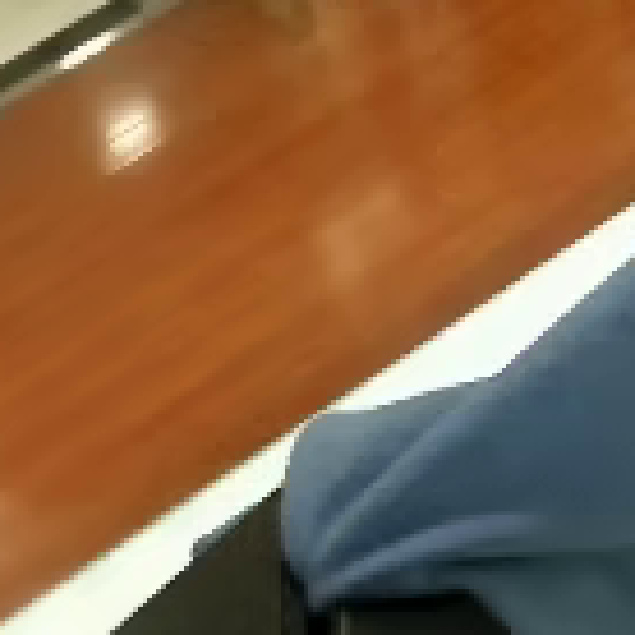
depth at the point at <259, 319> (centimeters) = 92.2
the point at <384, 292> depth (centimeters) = 92.4
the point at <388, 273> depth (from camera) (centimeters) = 93.1
